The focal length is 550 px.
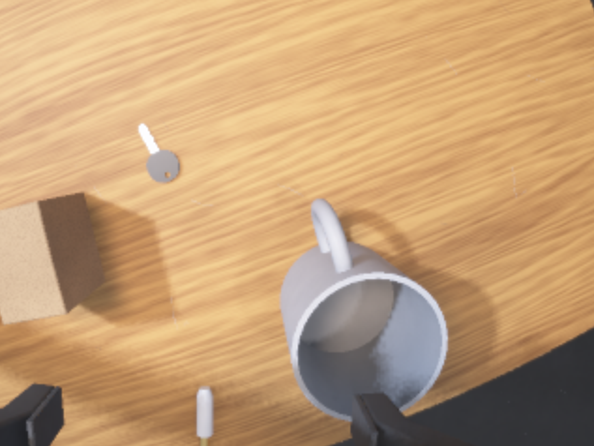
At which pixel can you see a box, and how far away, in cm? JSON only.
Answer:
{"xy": [42, 257], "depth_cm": 27.6}

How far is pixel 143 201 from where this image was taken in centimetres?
36.3

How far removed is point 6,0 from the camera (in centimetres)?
33.7

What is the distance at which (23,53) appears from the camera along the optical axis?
34.3 centimetres

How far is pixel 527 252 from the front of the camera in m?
0.39

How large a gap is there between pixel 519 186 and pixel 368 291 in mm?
137

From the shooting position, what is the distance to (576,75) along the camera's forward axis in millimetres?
381

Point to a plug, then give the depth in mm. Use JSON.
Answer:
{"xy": [205, 420], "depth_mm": 374}

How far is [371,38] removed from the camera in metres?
0.36

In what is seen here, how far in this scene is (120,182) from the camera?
36.1cm

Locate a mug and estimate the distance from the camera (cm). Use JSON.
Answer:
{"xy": [358, 323], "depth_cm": 38.2}

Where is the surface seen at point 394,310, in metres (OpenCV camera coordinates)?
(0.068, 0.061, 0.377)

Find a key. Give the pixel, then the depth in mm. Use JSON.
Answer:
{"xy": [160, 160], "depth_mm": 358}

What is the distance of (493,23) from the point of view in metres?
0.37

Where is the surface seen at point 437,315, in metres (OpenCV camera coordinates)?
(0.074, 0.049, 0.278)
